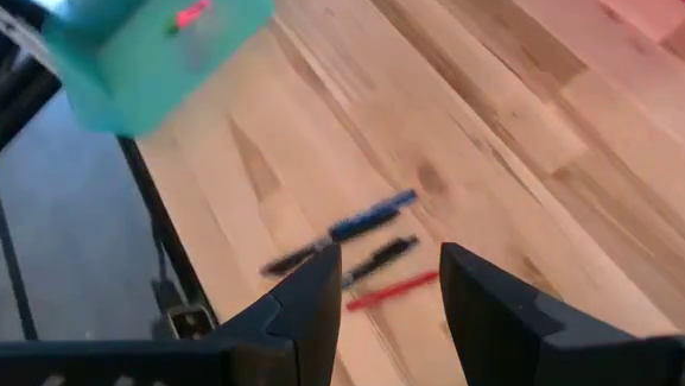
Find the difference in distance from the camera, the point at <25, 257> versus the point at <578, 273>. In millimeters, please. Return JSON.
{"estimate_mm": 1584}
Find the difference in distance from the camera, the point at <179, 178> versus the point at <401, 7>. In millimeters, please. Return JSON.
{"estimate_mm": 71}
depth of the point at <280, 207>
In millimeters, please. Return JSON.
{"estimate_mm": 381}
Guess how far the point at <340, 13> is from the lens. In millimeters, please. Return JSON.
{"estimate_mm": 397}
